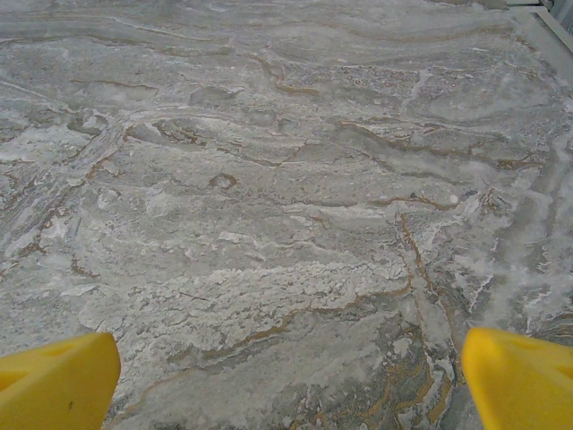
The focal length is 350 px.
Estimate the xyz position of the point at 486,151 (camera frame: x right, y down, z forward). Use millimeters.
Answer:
(118, -38, 205)

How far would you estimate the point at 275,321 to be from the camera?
14.8 cm

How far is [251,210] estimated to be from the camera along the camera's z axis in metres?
0.182

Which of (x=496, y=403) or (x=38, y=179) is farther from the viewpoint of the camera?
(x=38, y=179)

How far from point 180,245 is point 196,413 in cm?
7.4

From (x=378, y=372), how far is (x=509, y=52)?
26.5 centimetres

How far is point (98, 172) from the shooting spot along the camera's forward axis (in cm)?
19.8

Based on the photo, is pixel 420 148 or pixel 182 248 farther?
pixel 420 148

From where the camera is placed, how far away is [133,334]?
5.72 inches

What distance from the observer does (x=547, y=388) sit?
0.066 meters

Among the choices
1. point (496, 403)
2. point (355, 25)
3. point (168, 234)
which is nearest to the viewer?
point (496, 403)

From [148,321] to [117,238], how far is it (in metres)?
0.048

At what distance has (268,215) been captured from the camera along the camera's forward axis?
180 millimetres

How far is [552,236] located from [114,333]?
0.687 feet

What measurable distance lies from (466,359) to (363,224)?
0.090m

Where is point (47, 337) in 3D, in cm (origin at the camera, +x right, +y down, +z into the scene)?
(-10.0, 5.1, 14.5)

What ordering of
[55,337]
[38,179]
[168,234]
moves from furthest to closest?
[38,179], [168,234], [55,337]

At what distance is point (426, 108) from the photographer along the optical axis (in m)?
0.228

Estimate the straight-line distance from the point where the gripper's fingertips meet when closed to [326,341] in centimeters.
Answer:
5.4

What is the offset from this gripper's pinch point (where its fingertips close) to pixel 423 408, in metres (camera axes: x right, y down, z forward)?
(0.050, 0.036, 0.035)

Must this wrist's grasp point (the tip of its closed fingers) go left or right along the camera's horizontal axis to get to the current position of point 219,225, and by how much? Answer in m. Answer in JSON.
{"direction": "left", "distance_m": 0.035}

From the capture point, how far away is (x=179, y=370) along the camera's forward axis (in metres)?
0.137

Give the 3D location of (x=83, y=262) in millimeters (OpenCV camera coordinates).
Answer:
(-97, 22, 165)

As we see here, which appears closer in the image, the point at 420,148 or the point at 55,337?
the point at 55,337

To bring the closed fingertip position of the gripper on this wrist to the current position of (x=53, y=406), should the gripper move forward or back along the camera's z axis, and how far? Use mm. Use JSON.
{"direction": "back", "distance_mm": 23}

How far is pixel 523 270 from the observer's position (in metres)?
0.160

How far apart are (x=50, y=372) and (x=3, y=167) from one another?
0.608 feet
